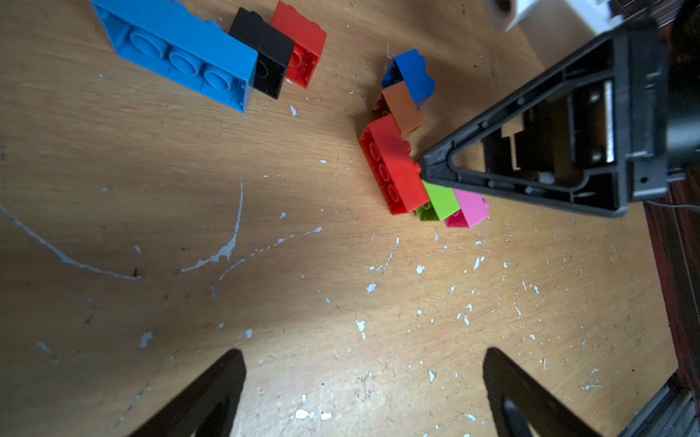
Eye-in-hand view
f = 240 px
Depth to the joined bricks located at column 392, row 170, please. Give it in cm. A rough figure will do. Answer in JSON.
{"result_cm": 18}

How much distance separates the camera from the spot at pixel column 223, row 159? Give it in cm. A rough figure will do. Answer in JSON.
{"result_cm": 15}

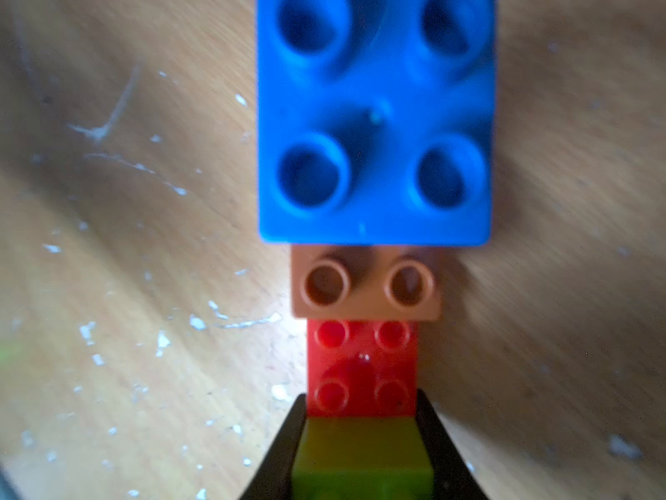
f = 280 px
Depth to the spot at pixel column 91, row 226, please. Give it in cm. A rough figure will do. Answer in JSON.
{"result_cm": 16}

How much distance separates the camera from the spot at pixel column 21, row 105? Give it in cm. A rough figure will do. Answer in JSON.
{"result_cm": 17}

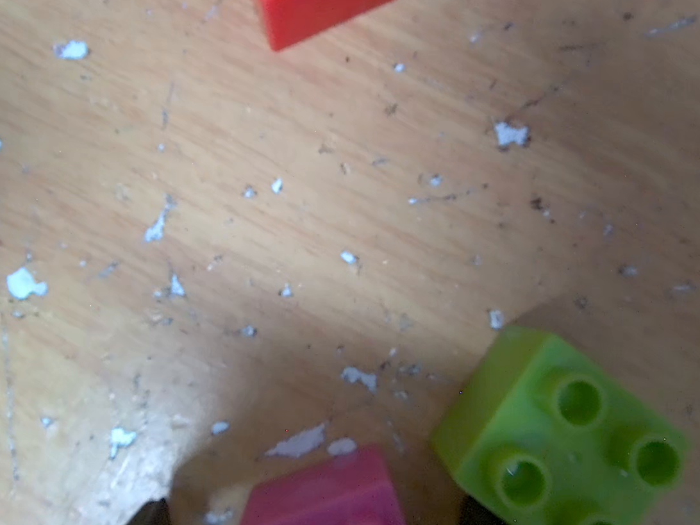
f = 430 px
Depth to the green brick located at column 558, row 448, please. Give it in cm. A rough figure will do. Answer in JSON.
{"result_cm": 8}

How much distance separates the camera from the spot at pixel column 692, row 140? Give it in cm. A rough figure will do. Answer in JSON.
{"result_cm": 11}

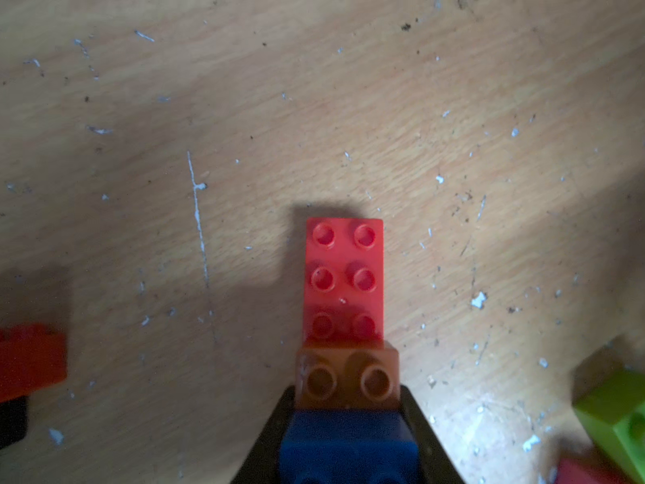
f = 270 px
Depth to the bench located at column 489, row 126, please. Give it in cm. A rough figure will do. Answer in JSON.
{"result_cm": 13}

How much distance separates the camera from the spot at pixel column 410, row 378? Give it in cm. A rough figure will do. Answer in JSON.
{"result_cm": 12}

